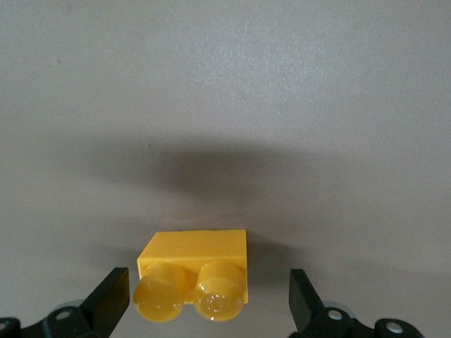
Looking through the camera, the yellow block at [194, 276] is about 15.1 centimeters away.
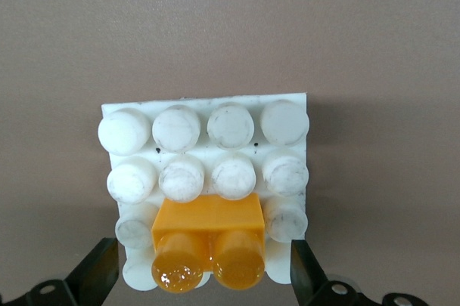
Looking through the camera, the yellow block at [208, 241] is about 16.1 centimeters away.
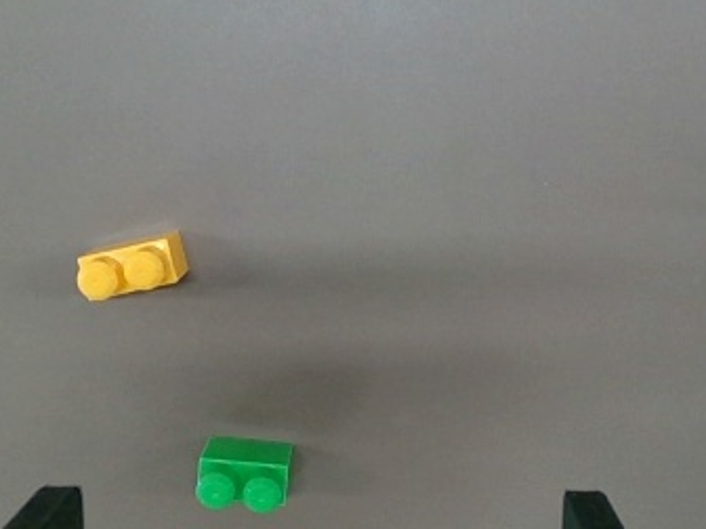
Looking through the camera, the yellow block at [131, 265] is about 53.4 centimeters away.
